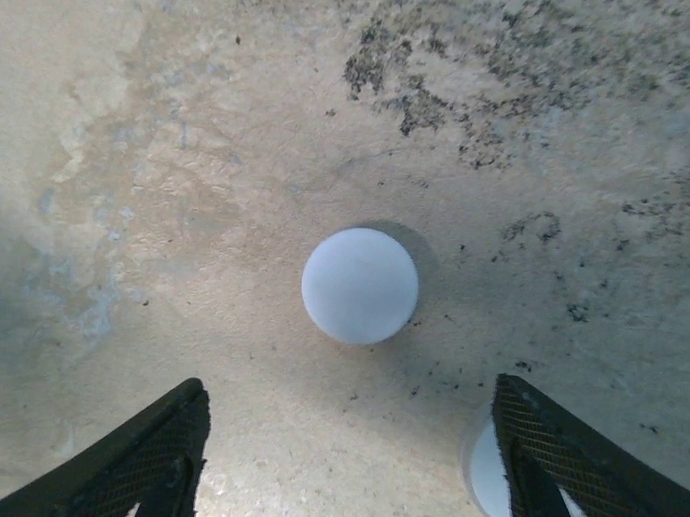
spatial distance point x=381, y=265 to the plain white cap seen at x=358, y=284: 0.01 m
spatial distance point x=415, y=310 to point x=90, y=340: 0.12 m
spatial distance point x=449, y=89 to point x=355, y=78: 0.04 m
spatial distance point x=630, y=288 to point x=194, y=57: 0.19 m
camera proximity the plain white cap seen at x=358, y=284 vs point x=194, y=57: the plain white cap seen at x=358, y=284
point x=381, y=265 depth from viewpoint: 0.14 m
